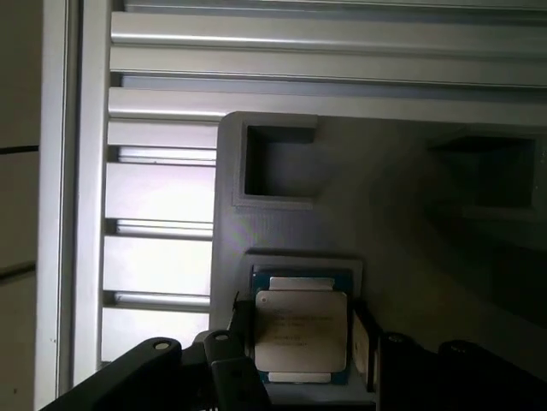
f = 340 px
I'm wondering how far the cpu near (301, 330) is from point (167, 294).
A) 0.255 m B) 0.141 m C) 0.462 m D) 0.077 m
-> D
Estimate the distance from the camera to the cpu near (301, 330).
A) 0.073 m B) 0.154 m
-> B
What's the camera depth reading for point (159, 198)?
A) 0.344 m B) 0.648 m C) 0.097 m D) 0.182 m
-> D
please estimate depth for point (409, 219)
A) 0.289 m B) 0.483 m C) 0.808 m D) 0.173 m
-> D
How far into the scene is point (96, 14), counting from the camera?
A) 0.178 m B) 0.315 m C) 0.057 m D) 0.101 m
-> A
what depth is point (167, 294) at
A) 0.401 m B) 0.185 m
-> B
